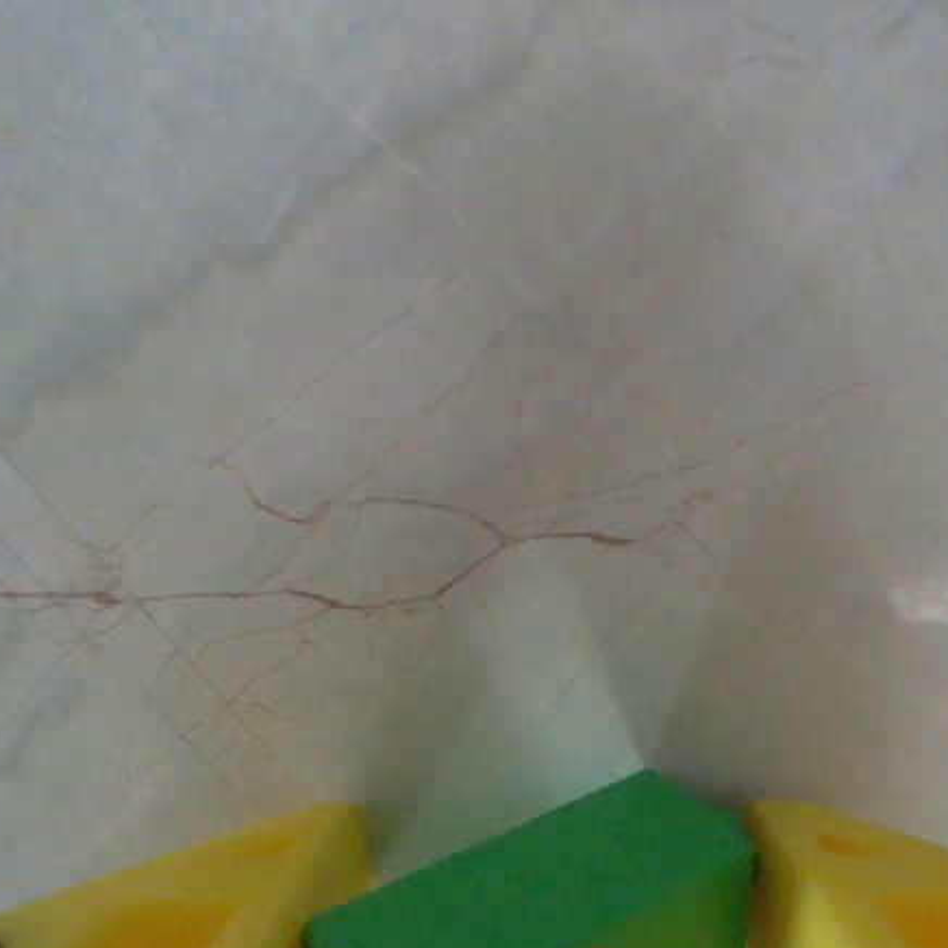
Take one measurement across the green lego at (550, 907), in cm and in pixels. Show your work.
True span ≈ 3.8 cm
Endpoints: (338, 907), (749, 907)
Apparent span = 749 - 338 = 411 px
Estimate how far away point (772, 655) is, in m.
0.086
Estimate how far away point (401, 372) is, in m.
0.077
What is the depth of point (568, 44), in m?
0.068
